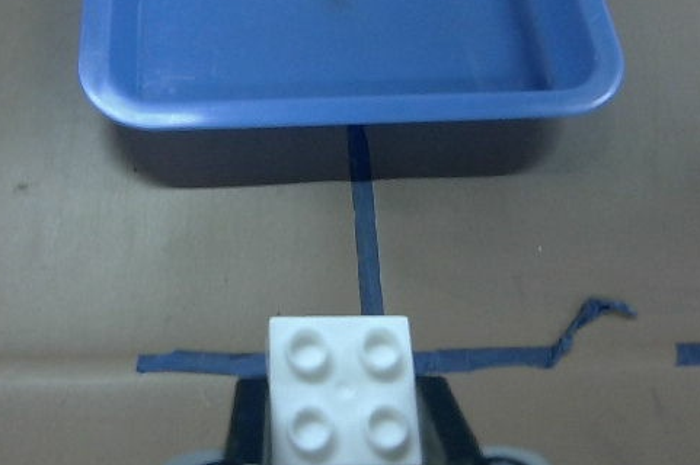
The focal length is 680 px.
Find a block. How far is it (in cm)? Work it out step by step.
Location: (341, 371)
Opposite edges: (271, 394), (414, 391)
Apparent span = √((414 - 271)² + (394 - 391)²) = 143 px
Real span ≈ 3.1 cm
Depth = focal length · real span / apparent span = 680 · 3.1 / 143 = 14.7 cm
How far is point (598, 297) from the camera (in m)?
0.311
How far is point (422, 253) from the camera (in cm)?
31.5
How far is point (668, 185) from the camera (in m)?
0.339
